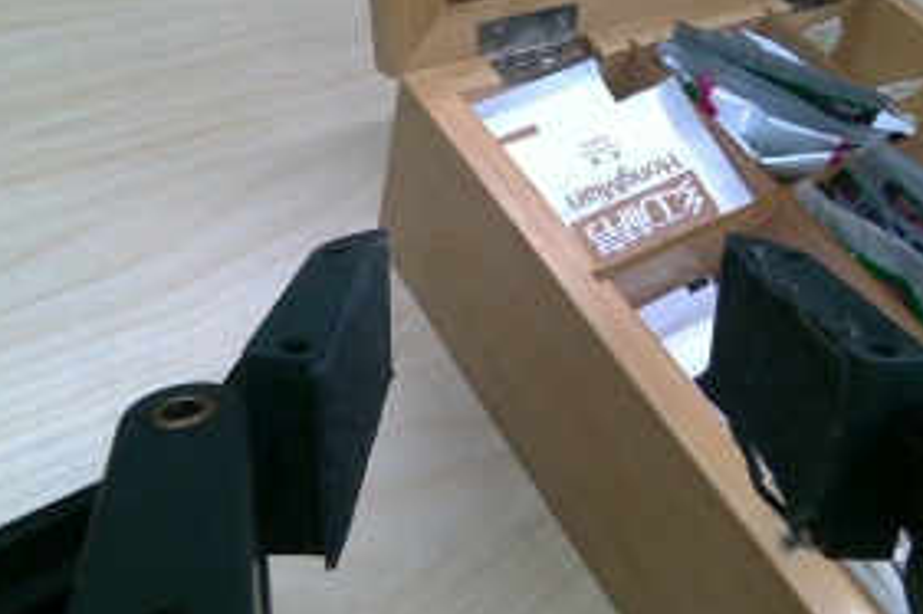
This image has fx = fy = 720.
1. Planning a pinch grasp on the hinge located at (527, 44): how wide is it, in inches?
0.8 inches
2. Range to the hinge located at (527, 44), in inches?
Approximately 8.6 inches.
